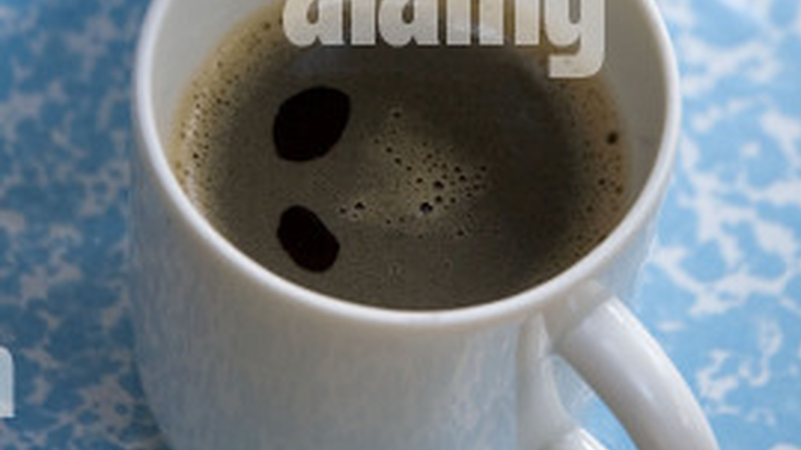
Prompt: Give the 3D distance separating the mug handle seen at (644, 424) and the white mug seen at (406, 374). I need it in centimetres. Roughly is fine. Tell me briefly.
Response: Roughly 4 centimeters.

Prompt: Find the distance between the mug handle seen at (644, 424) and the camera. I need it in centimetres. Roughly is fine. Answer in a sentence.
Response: The camera is 48 centimeters from the mug handle seen at (644, 424).

